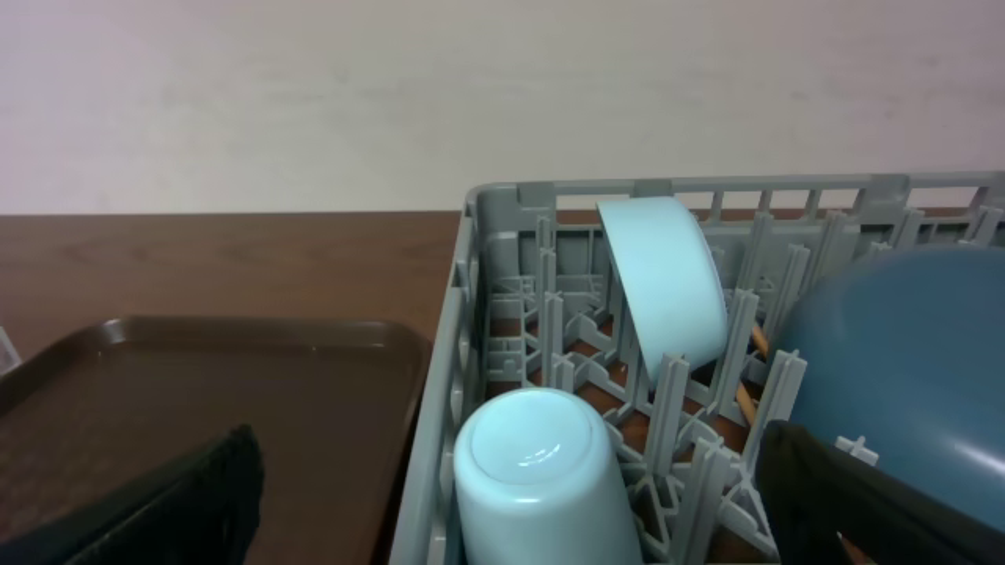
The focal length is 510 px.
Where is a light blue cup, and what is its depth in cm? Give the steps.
Position in the image: (542, 496)
Edges: (456, 477), (621, 477)
Size in the image = 621 − 456 = 165 px
Actual size ≈ 5.6 cm
Distance = focal length × actual size ÷ size in the image = 510 × 5.6 ÷ 165 = 17.3 cm
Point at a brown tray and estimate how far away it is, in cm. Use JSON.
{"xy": [148, 383], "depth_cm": 36.4}
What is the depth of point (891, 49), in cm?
50.4
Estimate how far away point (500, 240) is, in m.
0.43
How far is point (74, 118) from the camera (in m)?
0.59
